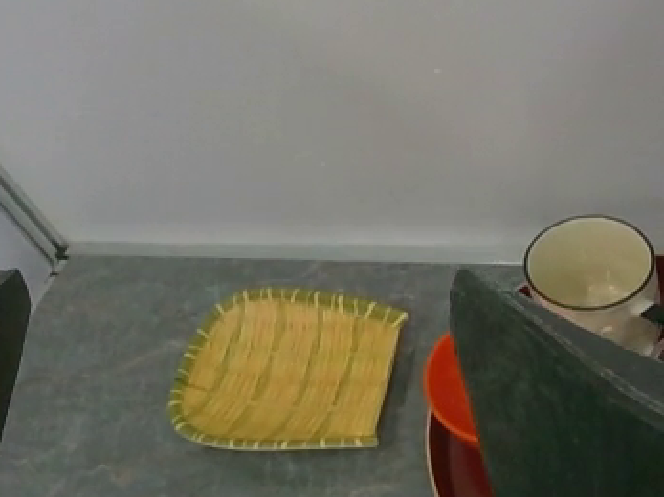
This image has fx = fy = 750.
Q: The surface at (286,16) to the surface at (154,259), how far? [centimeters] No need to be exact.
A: 40 centimeters
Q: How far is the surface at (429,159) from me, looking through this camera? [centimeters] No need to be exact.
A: 69 centimeters
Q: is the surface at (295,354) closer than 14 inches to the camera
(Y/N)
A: N
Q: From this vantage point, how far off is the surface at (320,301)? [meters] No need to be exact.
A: 0.72 meters
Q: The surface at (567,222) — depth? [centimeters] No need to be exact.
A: 59 centimeters
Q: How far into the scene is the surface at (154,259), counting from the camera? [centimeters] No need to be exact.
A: 90 centimeters
